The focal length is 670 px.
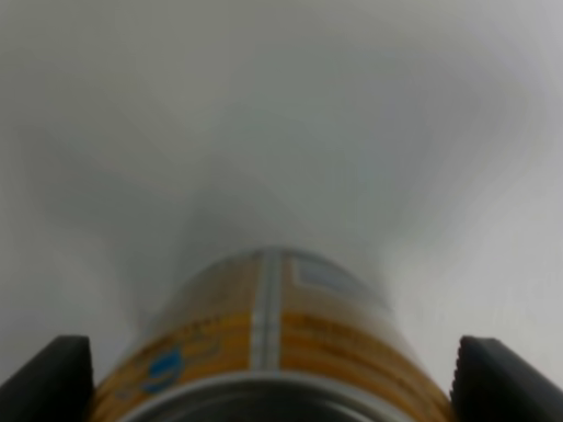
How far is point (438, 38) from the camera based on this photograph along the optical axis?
0.537 feet

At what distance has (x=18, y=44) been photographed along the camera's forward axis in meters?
0.161

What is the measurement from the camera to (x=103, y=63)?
0.161 m

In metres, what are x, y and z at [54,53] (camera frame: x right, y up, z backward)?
(-0.055, 0.038, -0.161)

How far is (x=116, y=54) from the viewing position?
0.529 ft

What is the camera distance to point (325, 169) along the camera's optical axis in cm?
16.5

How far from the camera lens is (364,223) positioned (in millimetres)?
166

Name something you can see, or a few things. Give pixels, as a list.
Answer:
- can [266,364]

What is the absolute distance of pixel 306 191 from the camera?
6.49 inches

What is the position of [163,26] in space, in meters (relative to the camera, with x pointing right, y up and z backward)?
(-0.028, 0.044, -0.161)

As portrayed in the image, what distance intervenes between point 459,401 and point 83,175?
0.331 feet

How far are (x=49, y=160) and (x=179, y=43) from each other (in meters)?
0.043

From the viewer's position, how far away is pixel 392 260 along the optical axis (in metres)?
0.167

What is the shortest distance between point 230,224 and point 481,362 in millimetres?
75
